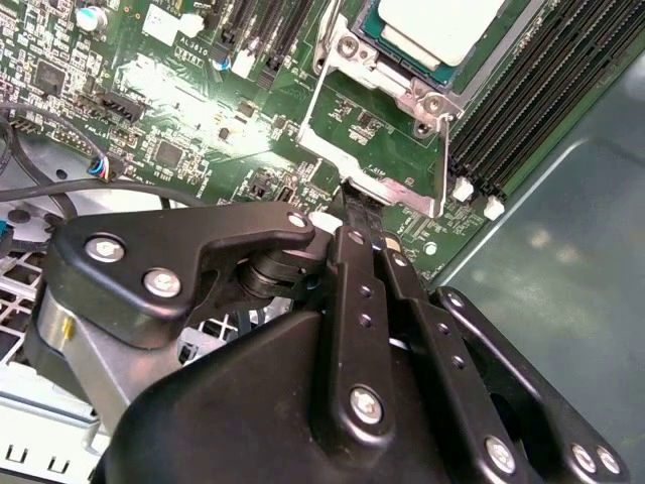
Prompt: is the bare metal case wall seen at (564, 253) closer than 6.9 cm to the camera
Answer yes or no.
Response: no

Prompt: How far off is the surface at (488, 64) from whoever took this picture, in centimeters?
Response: 17 cm

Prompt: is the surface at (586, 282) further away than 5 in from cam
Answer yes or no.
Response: yes

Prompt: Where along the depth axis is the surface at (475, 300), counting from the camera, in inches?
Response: 8 in

